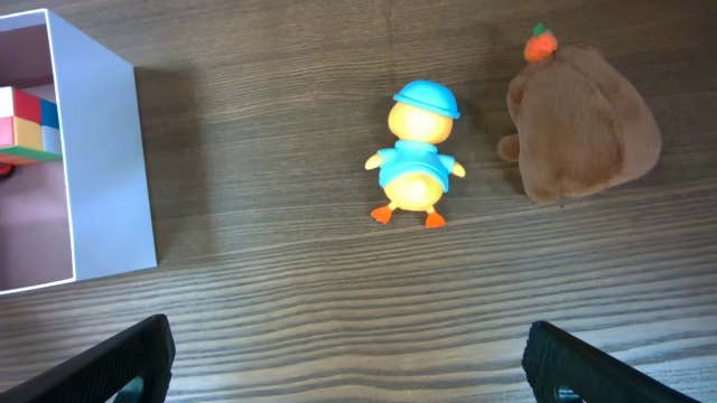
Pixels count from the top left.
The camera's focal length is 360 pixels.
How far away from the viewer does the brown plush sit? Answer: Estimated at 24.0 centimetres.
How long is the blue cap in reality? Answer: Roughly 4.2 centimetres at its longest.
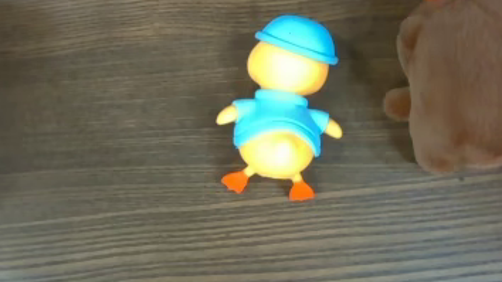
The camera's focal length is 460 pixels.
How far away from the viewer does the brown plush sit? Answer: Estimated at 24.2 centimetres.
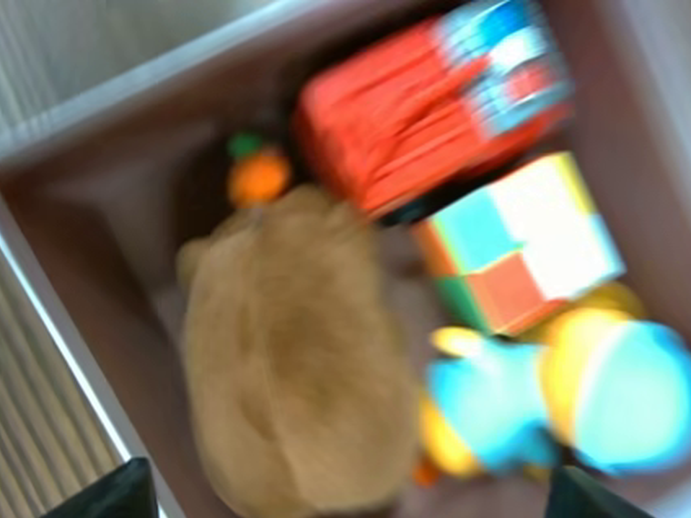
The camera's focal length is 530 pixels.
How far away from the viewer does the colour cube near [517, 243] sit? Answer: Estimated at 19.7 centimetres.
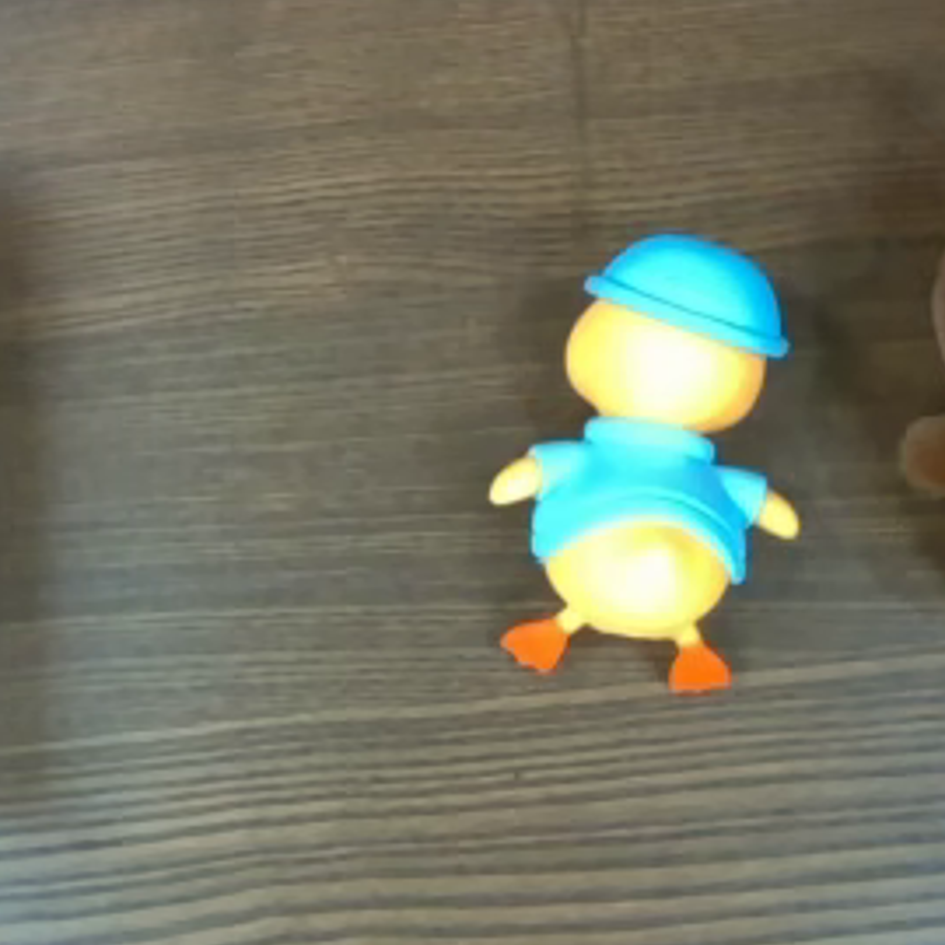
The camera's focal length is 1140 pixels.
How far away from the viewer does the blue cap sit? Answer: Estimated at 27.9 centimetres.
